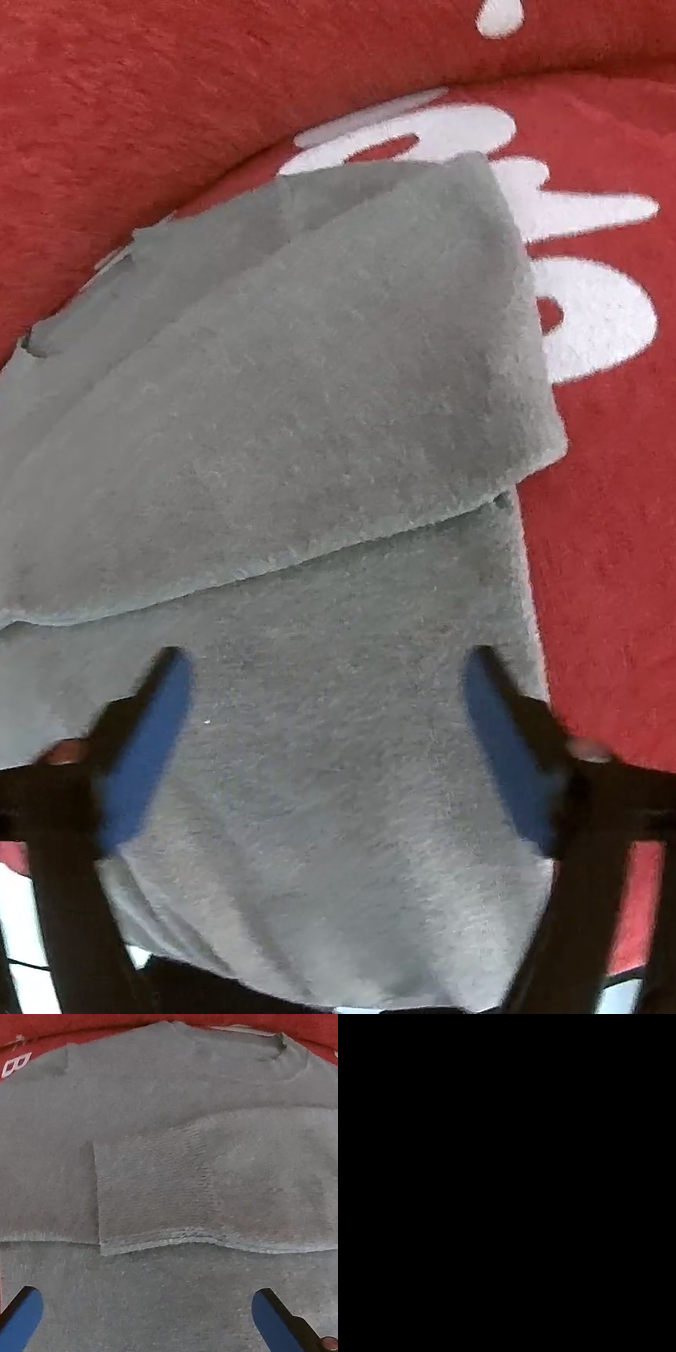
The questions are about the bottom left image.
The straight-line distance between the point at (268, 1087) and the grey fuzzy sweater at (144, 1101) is 0.125m.
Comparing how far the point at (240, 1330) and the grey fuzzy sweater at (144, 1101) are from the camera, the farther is the grey fuzzy sweater at (144, 1101).
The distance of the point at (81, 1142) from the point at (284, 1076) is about 0.217m.
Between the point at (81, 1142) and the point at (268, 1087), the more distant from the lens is the point at (268, 1087).
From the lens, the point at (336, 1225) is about 0.175m away.
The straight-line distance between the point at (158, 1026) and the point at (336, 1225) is 0.264m.
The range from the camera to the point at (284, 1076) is 0.234m.
